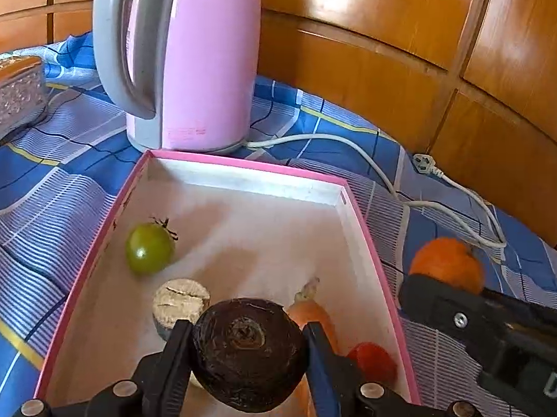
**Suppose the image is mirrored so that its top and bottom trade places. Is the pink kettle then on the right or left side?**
Left.

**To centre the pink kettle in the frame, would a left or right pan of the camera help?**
Left.

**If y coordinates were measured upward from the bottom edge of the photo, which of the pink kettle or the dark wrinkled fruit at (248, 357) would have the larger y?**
The pink kettle.

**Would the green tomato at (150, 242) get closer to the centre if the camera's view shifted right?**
No.

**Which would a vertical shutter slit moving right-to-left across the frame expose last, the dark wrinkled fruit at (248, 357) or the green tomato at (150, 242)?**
The green tomato.

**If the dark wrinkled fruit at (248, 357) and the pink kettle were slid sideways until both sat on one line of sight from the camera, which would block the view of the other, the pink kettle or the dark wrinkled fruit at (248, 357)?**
The dark wrinkled fruit.

